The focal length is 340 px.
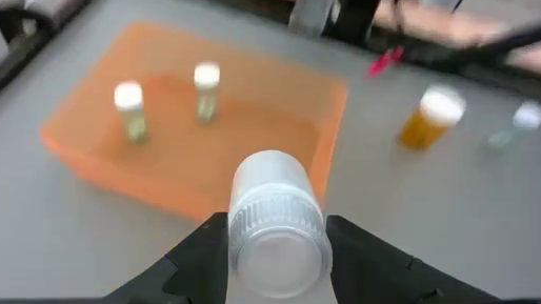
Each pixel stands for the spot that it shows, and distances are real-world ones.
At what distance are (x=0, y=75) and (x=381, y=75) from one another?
472 millimetres

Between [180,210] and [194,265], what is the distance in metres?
0.26

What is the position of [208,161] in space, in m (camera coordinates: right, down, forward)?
(-0.066, 0.010, 0.363)

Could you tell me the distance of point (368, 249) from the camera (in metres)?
0.08

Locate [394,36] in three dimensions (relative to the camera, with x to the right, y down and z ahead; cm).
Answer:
(18.0, -16.9, 51.9)

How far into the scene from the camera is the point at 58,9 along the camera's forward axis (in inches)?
16.87

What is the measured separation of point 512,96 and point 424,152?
7.48 inches

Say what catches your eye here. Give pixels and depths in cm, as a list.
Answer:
- held medicine bottle (271,224): 9.5 cm

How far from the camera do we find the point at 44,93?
1.241 feet

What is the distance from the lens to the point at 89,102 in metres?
0.33

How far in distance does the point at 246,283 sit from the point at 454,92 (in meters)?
0.48

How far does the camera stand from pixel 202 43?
0.38 meters

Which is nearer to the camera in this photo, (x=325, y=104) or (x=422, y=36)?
(x=325, y=104)

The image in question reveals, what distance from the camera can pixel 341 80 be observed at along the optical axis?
0.46 m

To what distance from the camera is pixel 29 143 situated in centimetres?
34.1

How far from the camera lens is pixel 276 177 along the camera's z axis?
11.7 centimetres

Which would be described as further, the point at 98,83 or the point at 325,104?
the point at 325,104

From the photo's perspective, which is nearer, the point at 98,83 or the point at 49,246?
the point at 49,246
